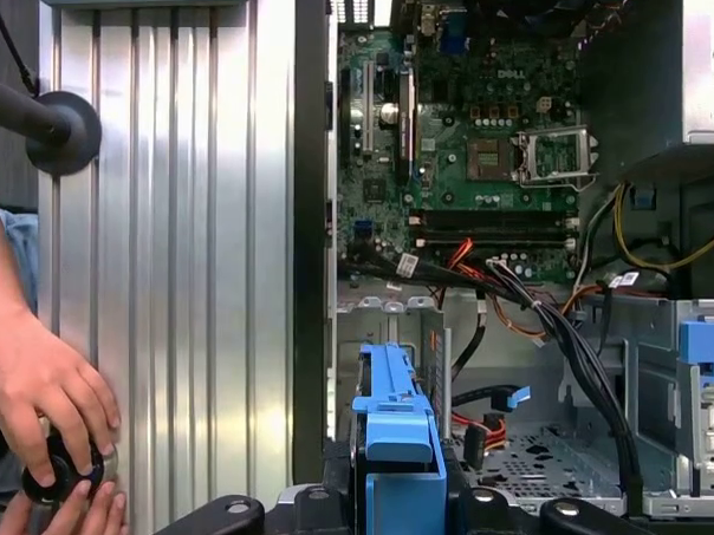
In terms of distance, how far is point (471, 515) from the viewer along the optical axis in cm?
9.9

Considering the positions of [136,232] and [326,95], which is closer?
[326,95]

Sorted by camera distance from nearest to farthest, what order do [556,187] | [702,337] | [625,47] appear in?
[702,337]
[625,47]
[556,187]

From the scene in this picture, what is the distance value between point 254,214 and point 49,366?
0.237 m

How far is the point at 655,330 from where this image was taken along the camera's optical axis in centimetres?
32.6

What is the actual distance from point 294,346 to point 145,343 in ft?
0.814

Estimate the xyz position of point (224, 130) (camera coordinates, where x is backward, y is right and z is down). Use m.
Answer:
(-0.474, -0.133, -0.138)

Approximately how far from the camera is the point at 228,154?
47.3cm

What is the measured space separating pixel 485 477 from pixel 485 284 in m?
0.152

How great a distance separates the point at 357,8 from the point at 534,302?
303 millimetres

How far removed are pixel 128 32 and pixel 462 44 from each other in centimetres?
33.5

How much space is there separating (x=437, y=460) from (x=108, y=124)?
487 mm

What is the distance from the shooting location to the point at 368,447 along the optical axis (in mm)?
120

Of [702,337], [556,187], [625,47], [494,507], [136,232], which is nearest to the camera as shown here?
[494,507]

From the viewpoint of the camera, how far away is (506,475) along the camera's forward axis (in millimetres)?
359

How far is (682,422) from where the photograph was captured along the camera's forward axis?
290 millimetres

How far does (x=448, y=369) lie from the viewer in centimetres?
31.9

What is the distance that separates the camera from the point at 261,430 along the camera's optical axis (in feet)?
1.523

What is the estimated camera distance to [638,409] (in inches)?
13.57

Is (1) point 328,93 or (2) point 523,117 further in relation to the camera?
(2) point 523,117

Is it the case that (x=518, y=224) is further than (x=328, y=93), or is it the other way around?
(x=518, y=224)

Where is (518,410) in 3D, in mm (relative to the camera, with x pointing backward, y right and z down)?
(-460, 160, 142)

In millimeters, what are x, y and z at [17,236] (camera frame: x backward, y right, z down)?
(-494, -359, -32)
